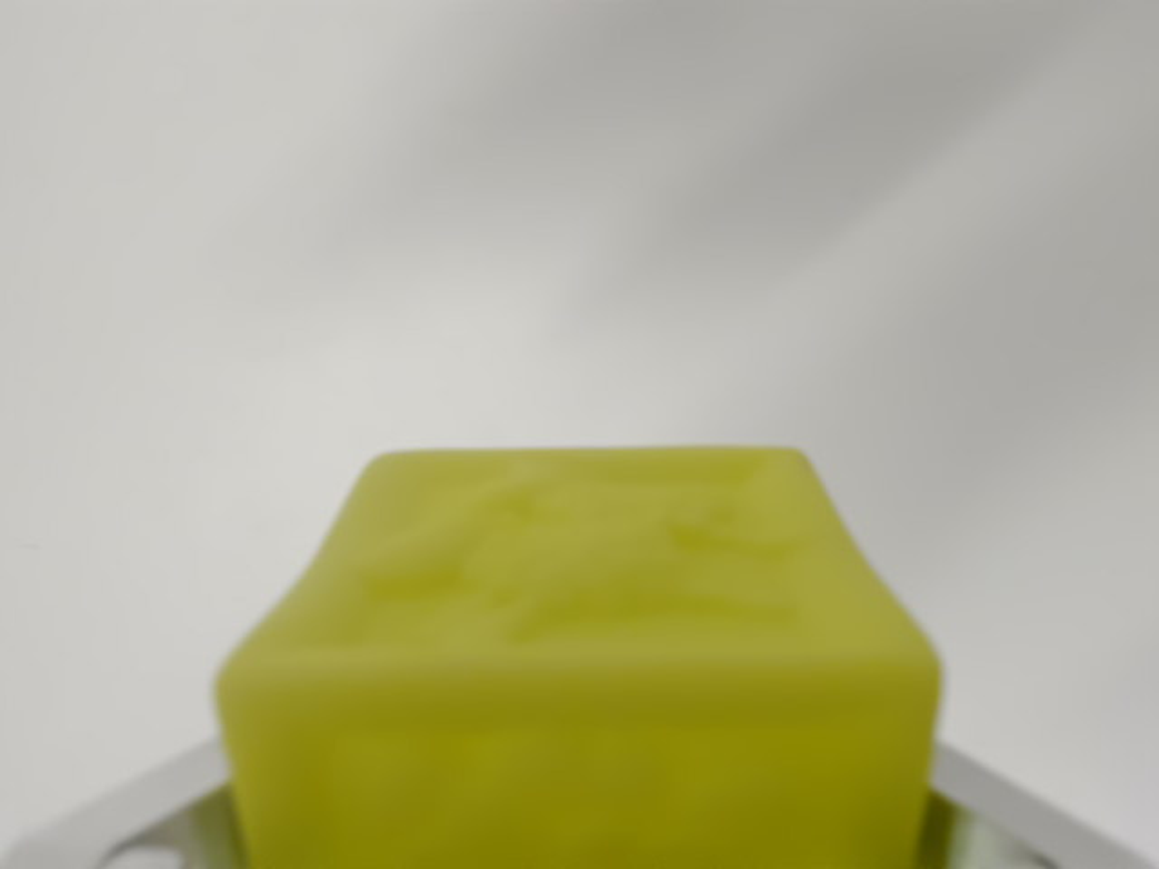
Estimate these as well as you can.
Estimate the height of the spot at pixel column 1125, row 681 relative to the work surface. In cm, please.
0.0 cm
